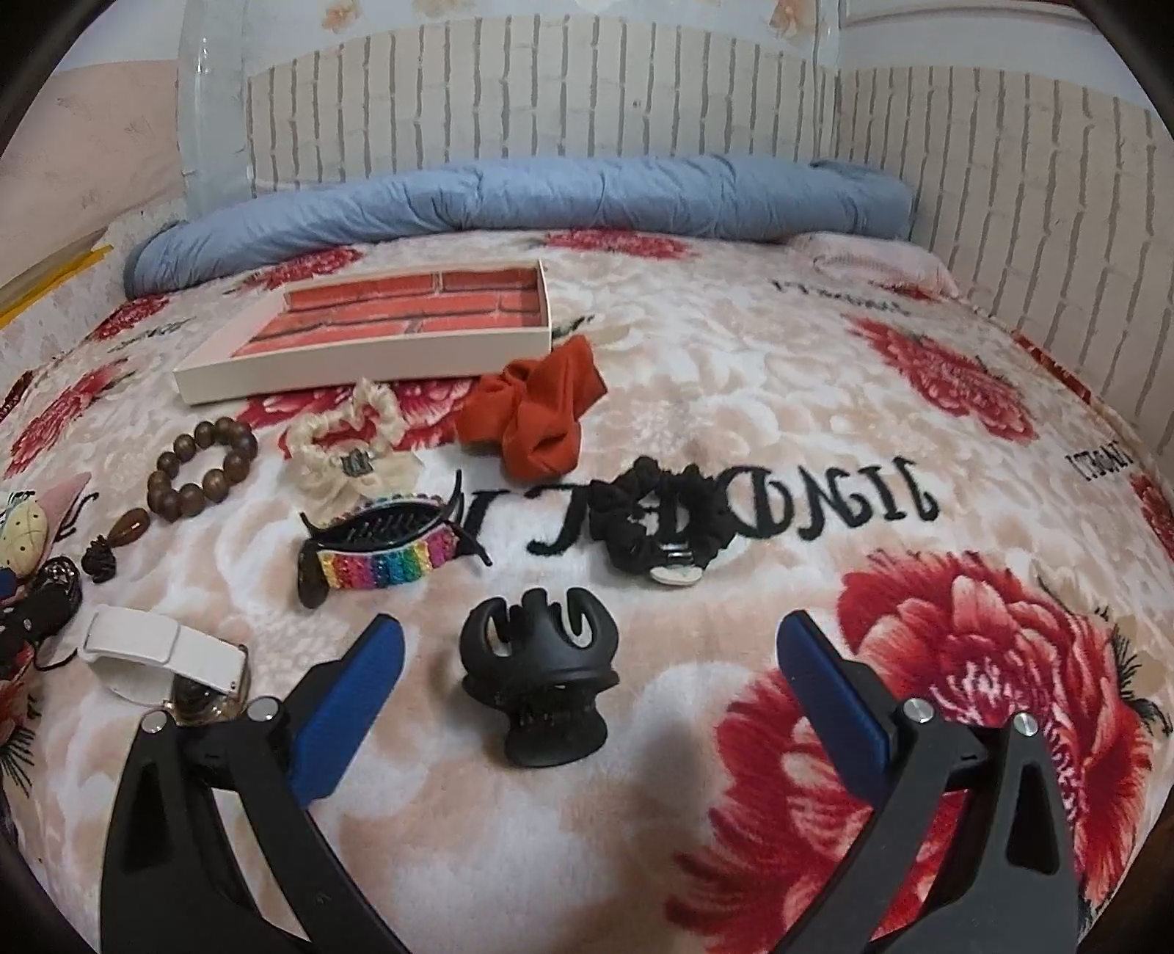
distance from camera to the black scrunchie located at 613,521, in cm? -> 18.9 cm
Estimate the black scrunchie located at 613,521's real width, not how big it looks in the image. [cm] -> 6.3 cm
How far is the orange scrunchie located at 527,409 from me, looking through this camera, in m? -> 0.201 m
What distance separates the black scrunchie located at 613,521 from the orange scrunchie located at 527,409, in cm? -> 6.3 cm
